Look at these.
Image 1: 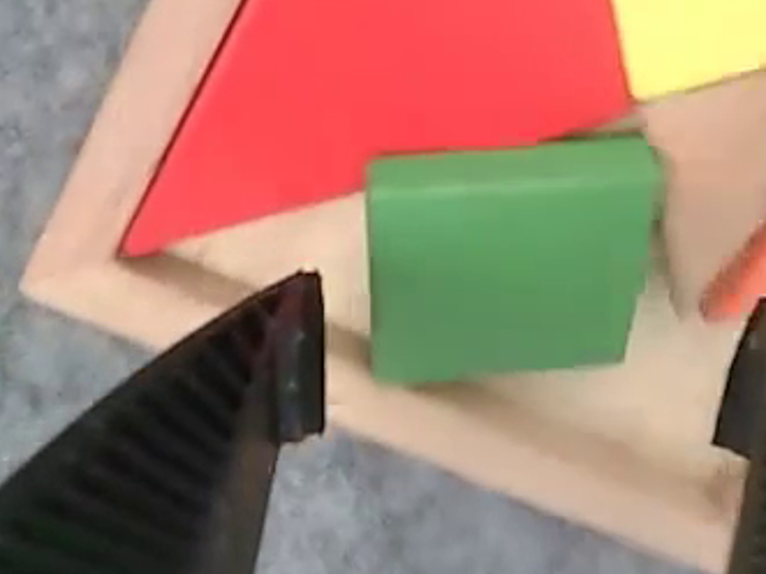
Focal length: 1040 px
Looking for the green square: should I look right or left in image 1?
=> right
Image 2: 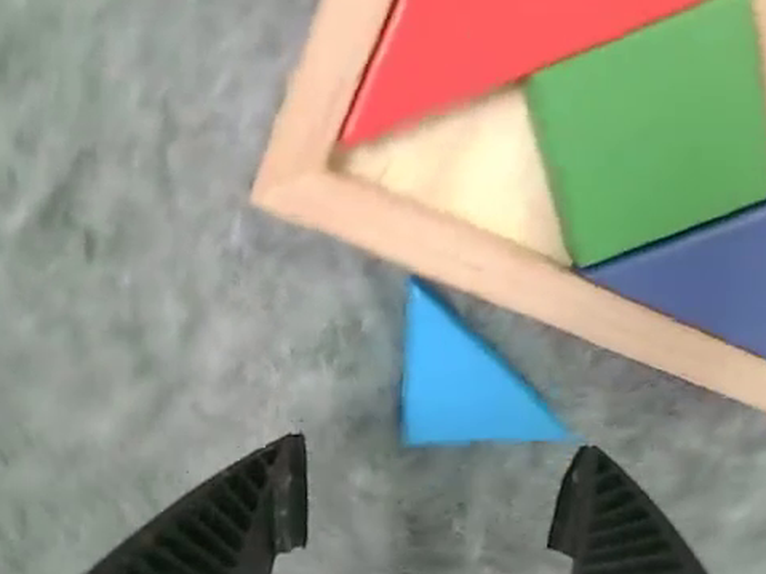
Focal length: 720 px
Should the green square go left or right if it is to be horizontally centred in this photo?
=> left
